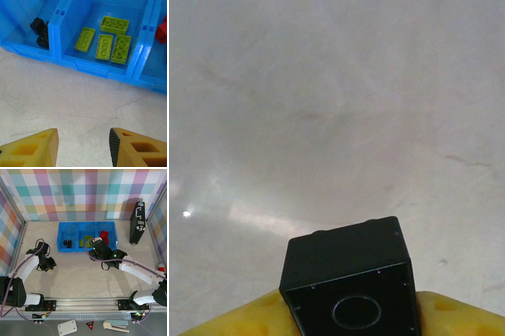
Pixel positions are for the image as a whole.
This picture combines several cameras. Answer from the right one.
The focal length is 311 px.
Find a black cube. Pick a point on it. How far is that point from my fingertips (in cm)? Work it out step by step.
Where the fingertips would meet: at (360, 307), depth ~ 9.3 cm
Black cube: at (352, 299), depth ~ 7.6 cm
Forward = object depth - fingertip depth = 7.6 - 9.3 = -1.7 cm
Right of the fingertips ~ -0.2 cm
Down from the fingertips ~ -0.8 cm
Distance = sqrt(forward**2 + right**2 + down**2) = sqrt((-1.7)**2 + (-0.2)**2 + (-0.8)**2) = 1.9 cm
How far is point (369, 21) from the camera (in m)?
0.12
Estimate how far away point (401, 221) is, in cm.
15.9
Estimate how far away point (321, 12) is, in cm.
11.3
